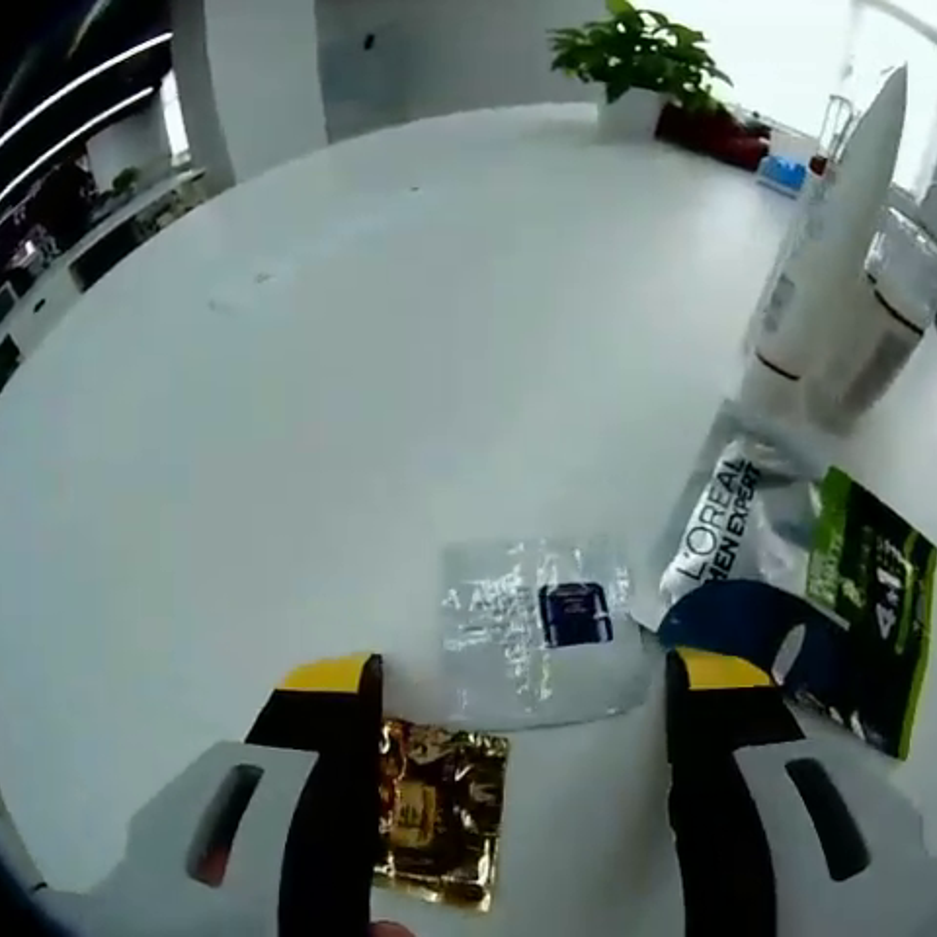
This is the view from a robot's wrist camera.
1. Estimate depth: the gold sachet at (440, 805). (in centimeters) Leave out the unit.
9.6
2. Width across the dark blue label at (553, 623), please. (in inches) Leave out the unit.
0.9
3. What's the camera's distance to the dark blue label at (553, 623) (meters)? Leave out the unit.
0.130
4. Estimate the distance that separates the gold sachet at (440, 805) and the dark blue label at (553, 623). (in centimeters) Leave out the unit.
7.1
